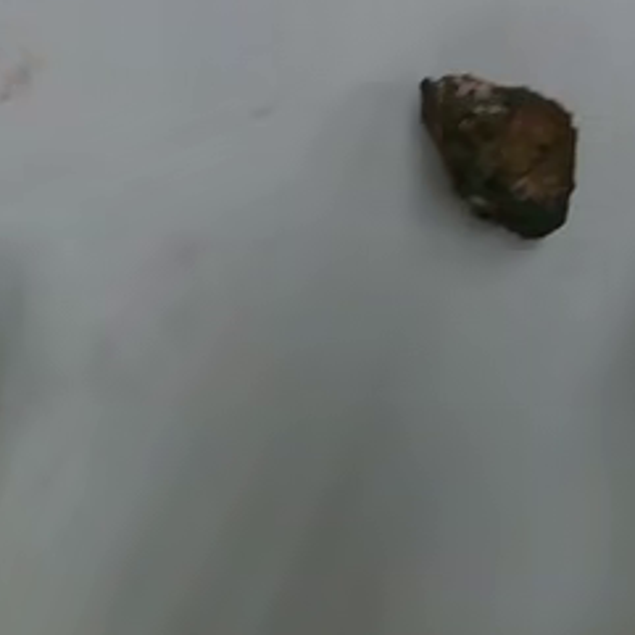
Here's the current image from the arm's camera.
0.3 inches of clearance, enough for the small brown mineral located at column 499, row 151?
nope
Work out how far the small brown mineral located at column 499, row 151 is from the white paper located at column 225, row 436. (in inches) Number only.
2.5
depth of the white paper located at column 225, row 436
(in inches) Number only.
6.6
